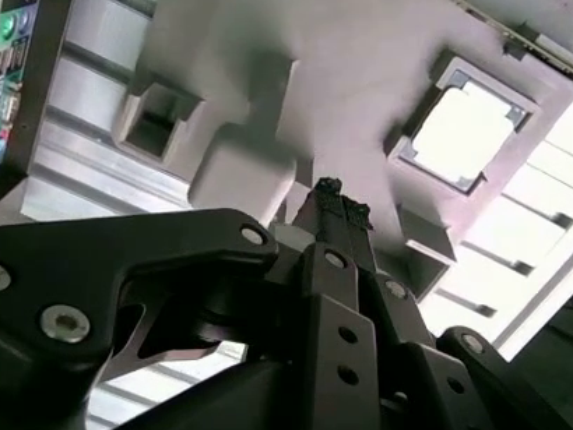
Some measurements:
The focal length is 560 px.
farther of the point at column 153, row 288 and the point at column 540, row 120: point at column 540, row 120
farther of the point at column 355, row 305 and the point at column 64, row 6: point at column 64, row 6
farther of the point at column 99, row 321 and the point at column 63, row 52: point at column 63, row 52
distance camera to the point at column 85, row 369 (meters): 0.069
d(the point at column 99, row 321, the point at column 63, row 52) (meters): 0.275
